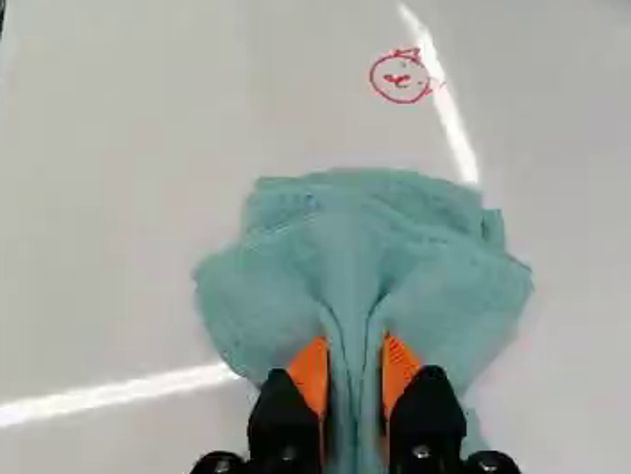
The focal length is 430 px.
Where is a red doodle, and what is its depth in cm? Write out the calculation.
Location: (401, 81)
Edge pixels: (376, 91), (424, 66)
Span in the image = sqrt((424 - 376)^2 + (91 - 66)^2) = 54 px
Actual span: about 3.9 cm
Depth = focal length * actual span / span in the image = 430 * 3.9 / 54 = 31.1 cm
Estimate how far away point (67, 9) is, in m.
0.318
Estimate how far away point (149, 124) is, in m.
0.277
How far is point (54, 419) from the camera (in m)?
0.211
